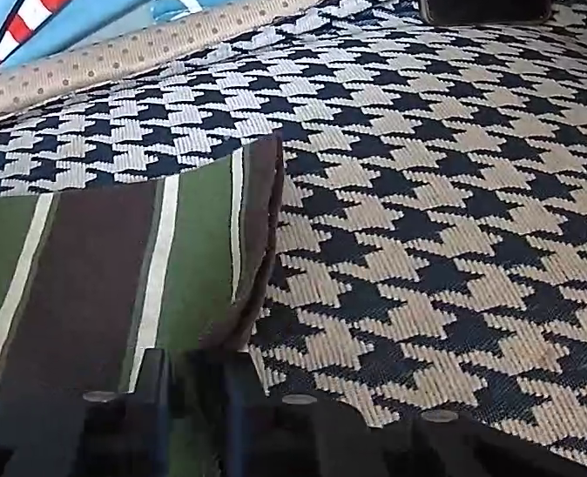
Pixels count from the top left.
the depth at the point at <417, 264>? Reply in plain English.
The point at <417, 264> appears at a camera distance of 7.5 inches.
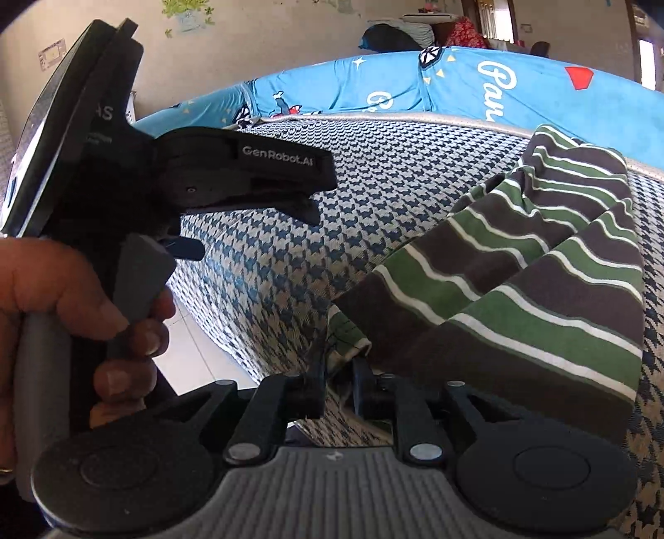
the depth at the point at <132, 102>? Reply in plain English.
The point at <132, 102> appears at a camera distance of 37.9 inches.
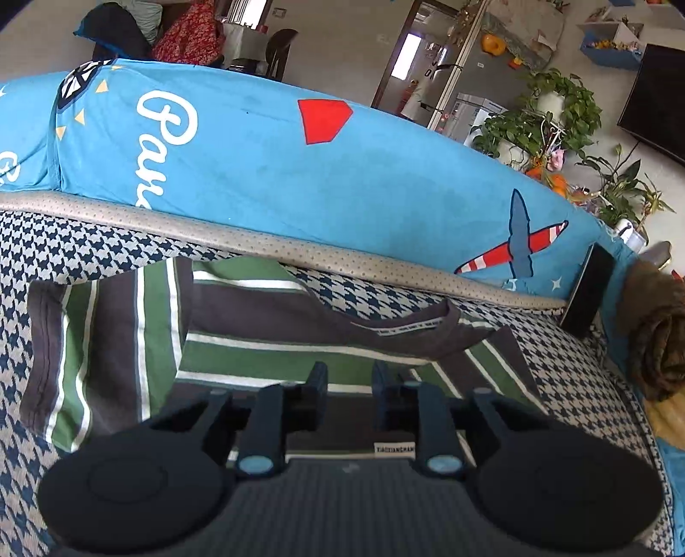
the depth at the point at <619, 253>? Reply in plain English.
The point at <619, 253> appears at a camera distance of 16.4 inches.
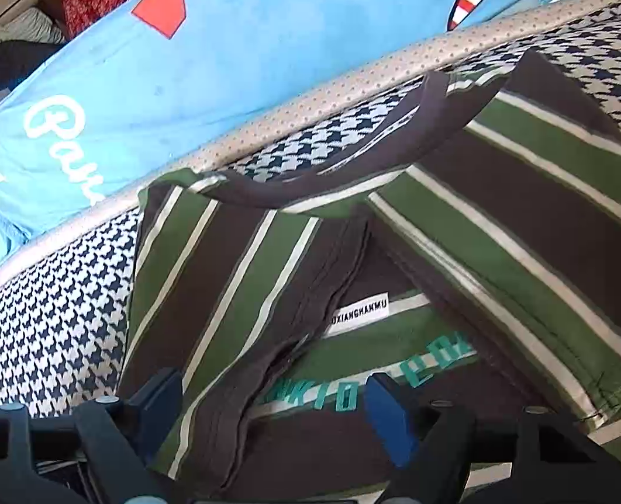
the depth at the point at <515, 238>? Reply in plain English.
The point at <515, 238> appears at a camera distance of 7.2 inches.
